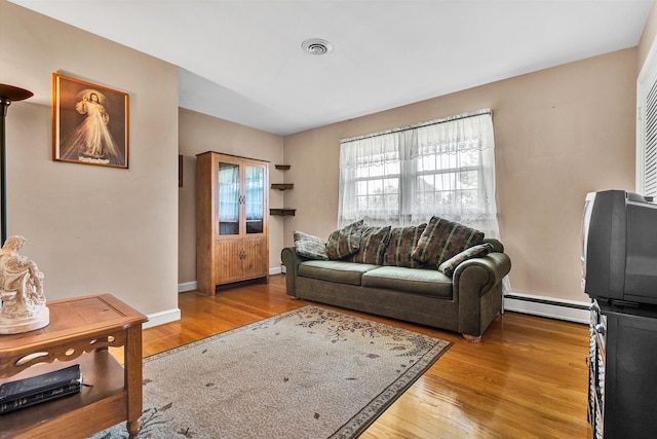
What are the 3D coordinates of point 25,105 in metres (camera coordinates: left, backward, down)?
(2.21, -2.18, -0.83)

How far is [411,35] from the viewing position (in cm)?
244

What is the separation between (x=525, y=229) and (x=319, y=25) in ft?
9.15

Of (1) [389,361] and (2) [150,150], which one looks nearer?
(1) [389,361]

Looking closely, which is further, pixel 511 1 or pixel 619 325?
pixel 511 1

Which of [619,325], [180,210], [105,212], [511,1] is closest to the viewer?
[619,325]

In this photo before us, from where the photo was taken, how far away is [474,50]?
265 centimetres

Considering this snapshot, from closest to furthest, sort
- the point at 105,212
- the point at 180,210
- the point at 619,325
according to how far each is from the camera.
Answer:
1. the point at 619,325
2. the point at 105,212
3. the point at 180,210

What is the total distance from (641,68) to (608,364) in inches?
106

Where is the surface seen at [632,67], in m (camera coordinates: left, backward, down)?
(-2.65, -2.61, -1.32)

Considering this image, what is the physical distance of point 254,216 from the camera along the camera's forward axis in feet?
14.7

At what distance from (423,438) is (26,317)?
1.79 meters

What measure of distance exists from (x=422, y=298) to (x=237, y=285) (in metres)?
2.79

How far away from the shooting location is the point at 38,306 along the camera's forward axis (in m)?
1.28

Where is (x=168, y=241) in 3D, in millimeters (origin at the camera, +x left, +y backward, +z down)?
(1582, -2967, 214)

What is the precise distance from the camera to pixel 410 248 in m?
3.48

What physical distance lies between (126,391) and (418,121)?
12.6 ft

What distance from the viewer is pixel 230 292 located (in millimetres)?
4066

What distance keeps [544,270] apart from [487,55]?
217 cm

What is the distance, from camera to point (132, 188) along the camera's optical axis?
2.71 m

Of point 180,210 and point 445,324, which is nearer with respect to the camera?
point 445,324

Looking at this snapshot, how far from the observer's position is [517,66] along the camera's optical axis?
2.95 metres

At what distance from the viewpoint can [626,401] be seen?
3.29 feet
